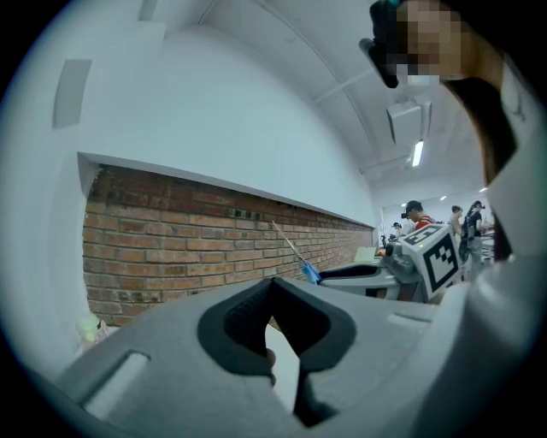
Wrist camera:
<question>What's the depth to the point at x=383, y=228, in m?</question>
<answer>3.832 metres</answer>
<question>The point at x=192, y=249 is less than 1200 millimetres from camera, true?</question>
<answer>yep</answer>
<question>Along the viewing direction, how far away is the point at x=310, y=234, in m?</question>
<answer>1.165 metres</answer>
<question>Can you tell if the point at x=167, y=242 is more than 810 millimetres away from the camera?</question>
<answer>nope</answer>
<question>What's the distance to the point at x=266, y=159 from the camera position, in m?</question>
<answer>0.711 metres</answer>
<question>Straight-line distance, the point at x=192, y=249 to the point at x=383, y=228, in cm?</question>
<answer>543.7 centimetres</answer>
